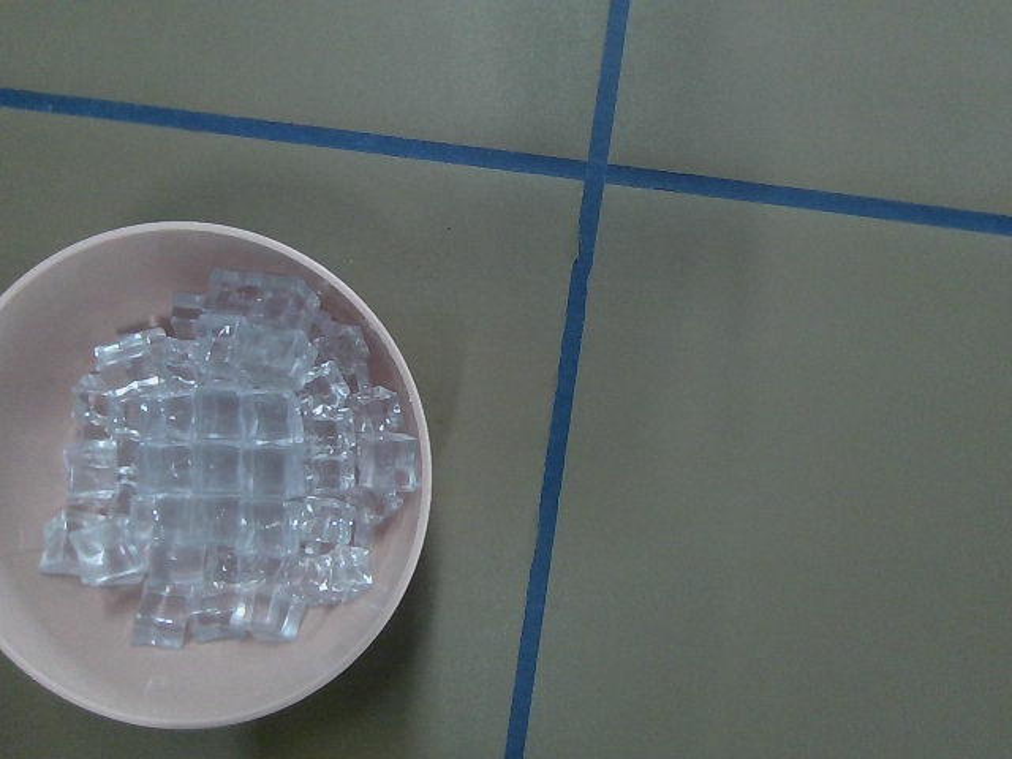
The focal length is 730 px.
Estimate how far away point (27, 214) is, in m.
0.39
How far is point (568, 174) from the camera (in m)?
0.38
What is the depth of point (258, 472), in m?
0.33
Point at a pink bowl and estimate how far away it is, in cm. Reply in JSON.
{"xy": [106, 285], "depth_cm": 31.5}
